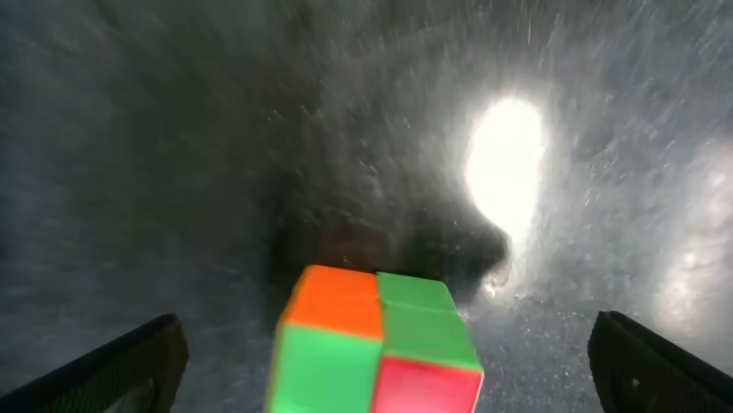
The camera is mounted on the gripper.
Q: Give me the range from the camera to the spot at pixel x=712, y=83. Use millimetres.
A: 131 millimeters.
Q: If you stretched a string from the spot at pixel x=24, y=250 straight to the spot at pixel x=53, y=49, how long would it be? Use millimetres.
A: 76 millimeters.
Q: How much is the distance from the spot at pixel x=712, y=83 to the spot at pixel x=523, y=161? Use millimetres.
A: 70 millimeters.
